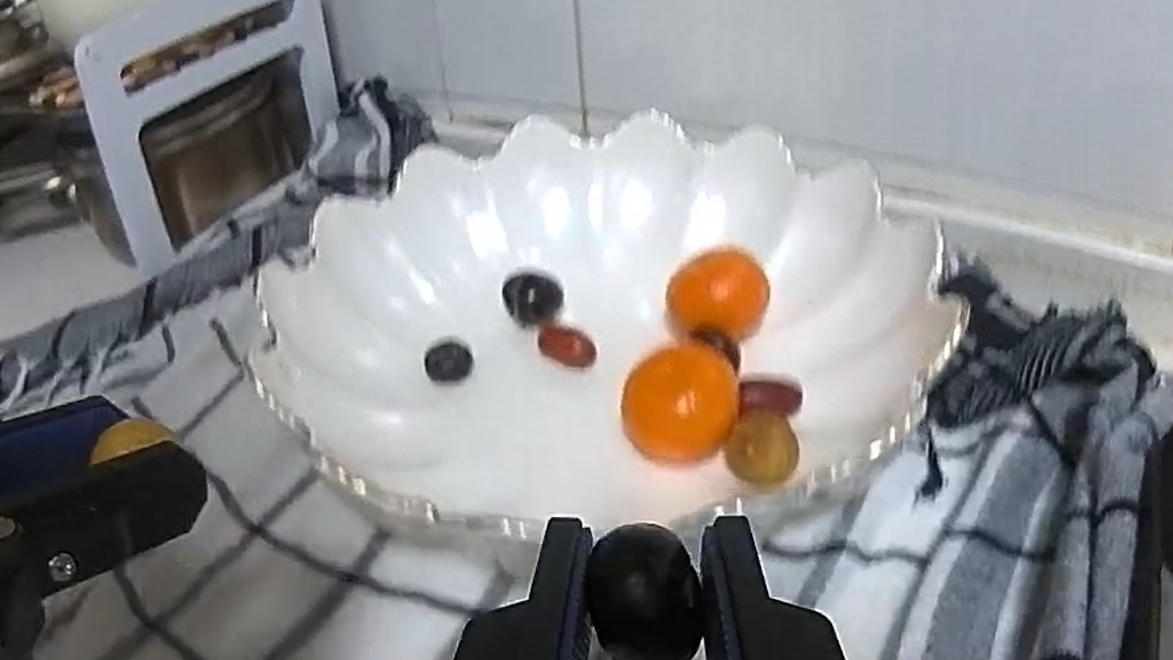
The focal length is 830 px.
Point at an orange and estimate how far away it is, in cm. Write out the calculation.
Pixel: (674, 404)
Endpoints: (680, 345), (680, 462)
Size in pixels = 462 − 345 = 117 px
Real size ≈ 4.4 cm
Depth = focal length × real size ÷ size in pixels = 830 × 4.4 ÷ 117 = 31.2 cm
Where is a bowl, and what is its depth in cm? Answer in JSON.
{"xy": [517, 446], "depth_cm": 32.8}
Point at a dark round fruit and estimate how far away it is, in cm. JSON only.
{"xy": [644, 584], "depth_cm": 11.0}
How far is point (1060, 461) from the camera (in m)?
0.299
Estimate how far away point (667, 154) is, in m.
0.434
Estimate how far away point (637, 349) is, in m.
0.376
